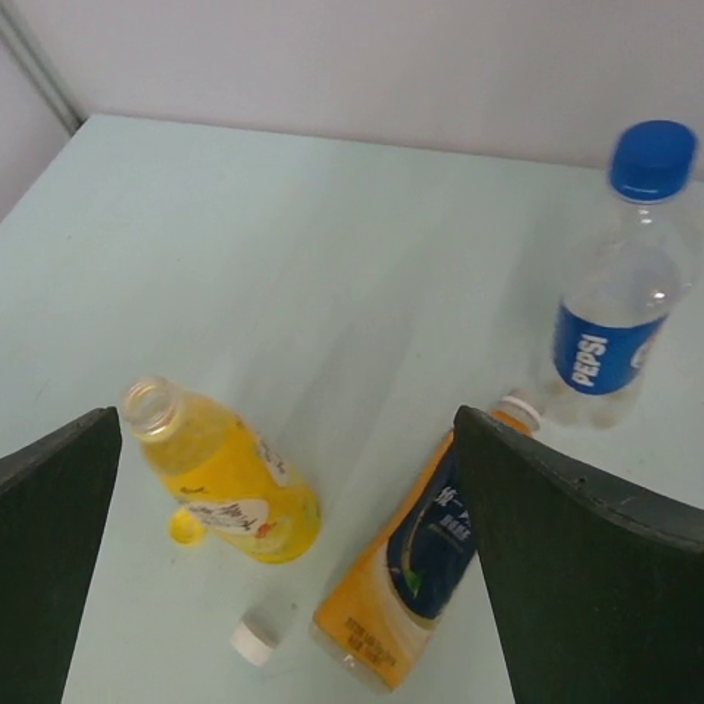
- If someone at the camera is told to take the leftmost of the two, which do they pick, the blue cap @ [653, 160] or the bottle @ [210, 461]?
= the bottle
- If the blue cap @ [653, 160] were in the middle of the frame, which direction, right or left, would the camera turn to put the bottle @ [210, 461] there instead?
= left
